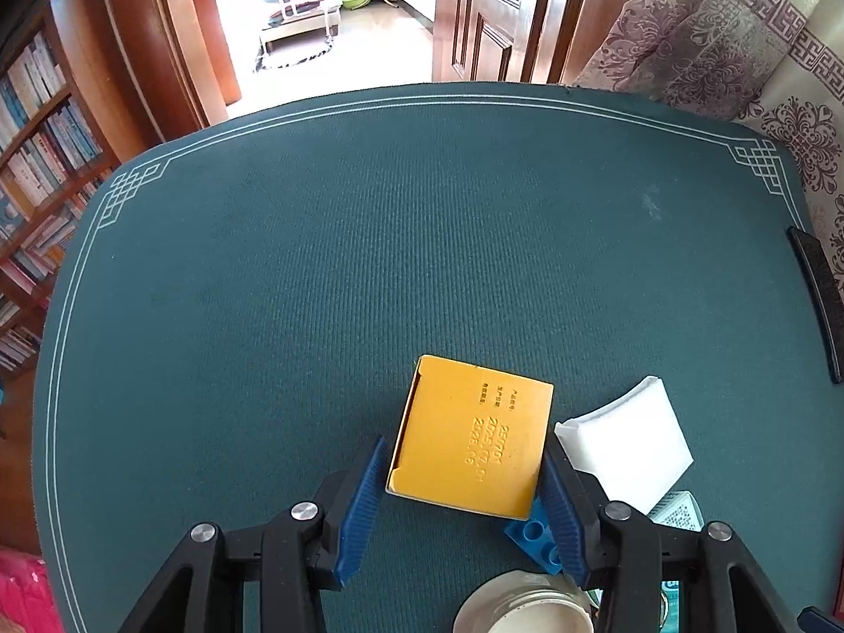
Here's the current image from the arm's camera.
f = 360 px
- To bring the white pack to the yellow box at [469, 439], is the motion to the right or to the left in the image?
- left
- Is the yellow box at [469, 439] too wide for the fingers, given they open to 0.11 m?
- no
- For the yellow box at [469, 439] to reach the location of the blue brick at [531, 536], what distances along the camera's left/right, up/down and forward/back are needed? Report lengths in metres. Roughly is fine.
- 0.02 m right, then 0.04 m down, then 0.02 m forward
